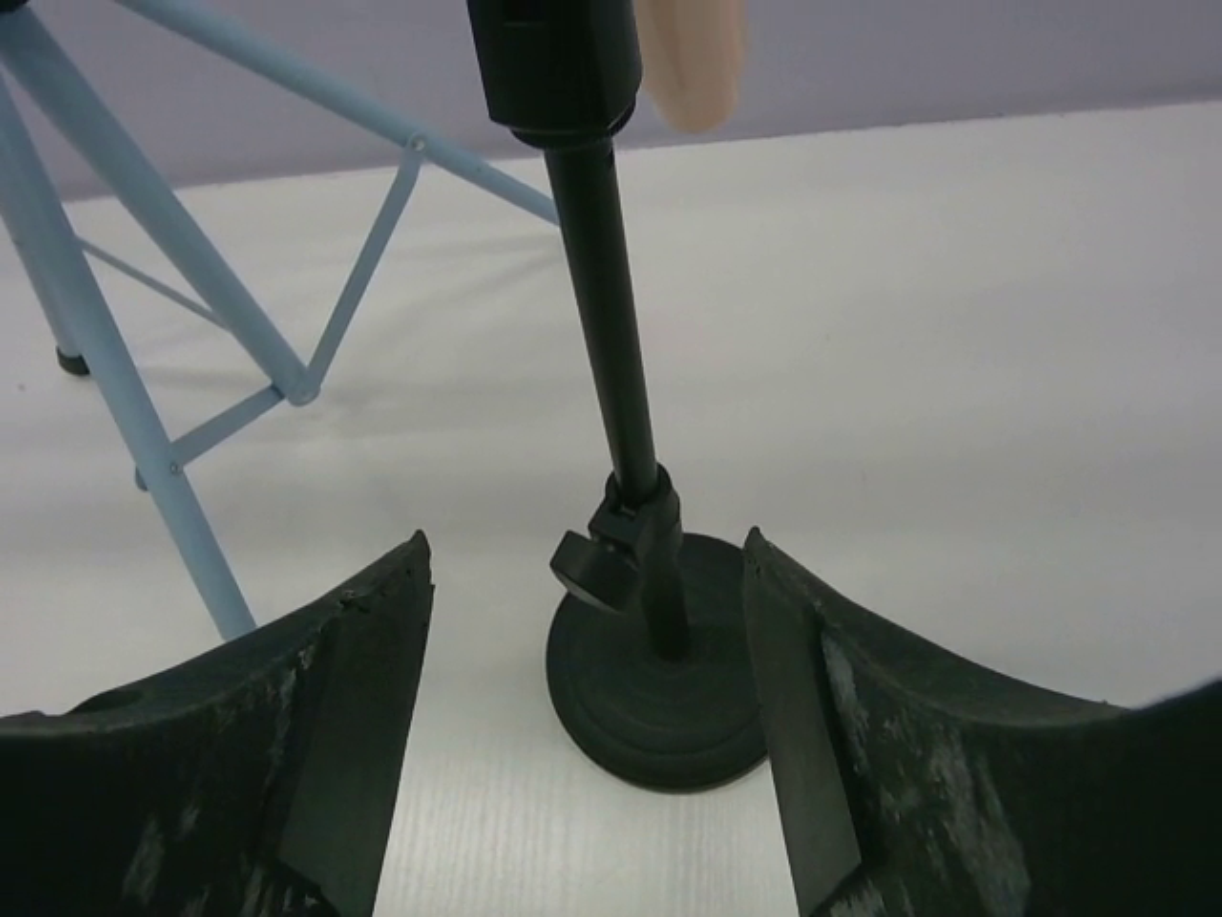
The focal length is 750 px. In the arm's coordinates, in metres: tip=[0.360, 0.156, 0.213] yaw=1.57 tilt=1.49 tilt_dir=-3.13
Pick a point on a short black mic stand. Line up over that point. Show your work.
Short black mic stand: at (652, 686)
Spot straight below the gripper: (675, 779)
Offset right in the picture ~ -0.007 m
Offset up in the picture ~ 0.036 m
Picture right, in the arm's axes = (cos(yaw), sin(yaw)) = (cos(1.57), sin(1.57)) = (0.001, 1.000)
Picture up, in the arm's axes = (-sin(yaw), cos(yaw)) = (-1.000, 0.001)
Move = offset right * picture right + offset up * picture up = -0.007 * (0.001, 1.000) + 0.036 * (-1.000, 0.001) = (-0.036, -0.007) m
New position = tip + move = (0.360, 0.156) + (-0.036, -0.007) = (0.324, 0.149) m
Distance to move = sqrt((-0.036)**2 + (-0.007)**2) = 0.037 m
Lined up already (within 0.02 m)? 0.037 >= 0.02, so no
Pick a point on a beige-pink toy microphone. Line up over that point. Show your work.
Beige-pink toy microphone: at (694, 39)
Spot straight below the gripper: (675, 779)
Offset right in the picture ~ 0.033 m
Offset up in the picture ~ 0.118 m
Picture right, in the arm's axes = (cos(yaw), sin(yaw)) = (cos(1.57), sin(1.57)) = (0.001, 1.000)
Picture up, in the arm's axes = (-sin(yaw), cos(yaw)) = (-1.000, 0.001)
Move = offset right * picture right + offset up * picture up = 0.033 * (0.001, 1.000) + 0.118 * (-1.000, 0.001) = (-0.118, 0.033) m
New position = tip + move = (0.360, 0.156) + (-0.118, 0.033) = (0.242, 0.189) m
Distance to move = sqrt((-0.118)**2 + 0.033**2) = 0.123 m
Lined up already (within 0.02 m)? 0.123 >= 0.02, so no
